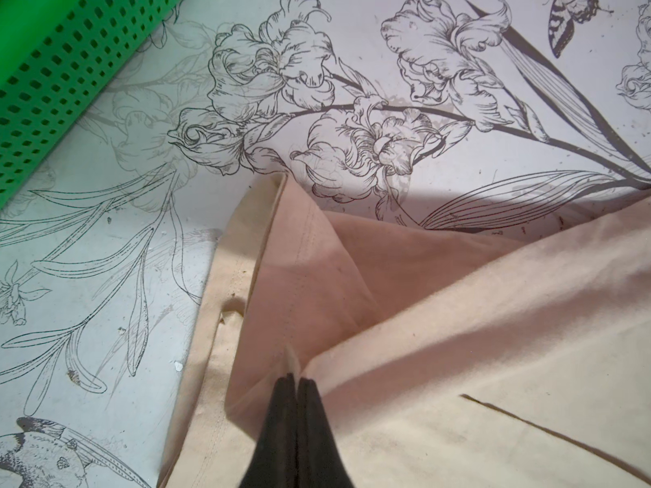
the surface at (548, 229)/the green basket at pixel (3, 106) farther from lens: surface at (548, 229)
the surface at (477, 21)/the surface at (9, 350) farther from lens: surface at (477, 21)
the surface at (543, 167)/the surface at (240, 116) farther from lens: surface at (543, 167)
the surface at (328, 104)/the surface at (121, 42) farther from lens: surface at (328, 104)
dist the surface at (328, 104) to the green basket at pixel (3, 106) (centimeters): 18
